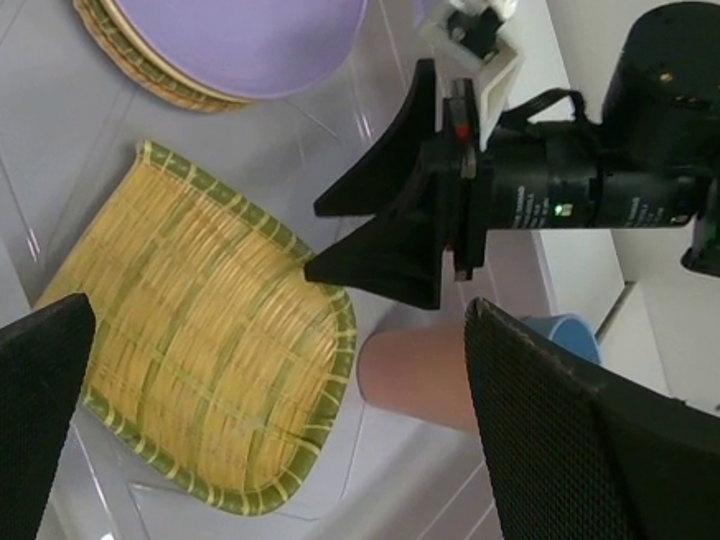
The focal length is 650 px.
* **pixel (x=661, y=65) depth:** 27.2 cm
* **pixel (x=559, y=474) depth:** 9.6 cm
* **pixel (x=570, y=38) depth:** 83.9 cm
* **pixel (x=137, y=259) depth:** 34.9 cm
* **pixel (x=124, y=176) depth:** 36.5 cm
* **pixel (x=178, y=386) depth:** 37.8 cm
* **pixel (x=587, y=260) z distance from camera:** 84.8 cm
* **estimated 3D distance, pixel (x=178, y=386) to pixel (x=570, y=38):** 69.9 cm
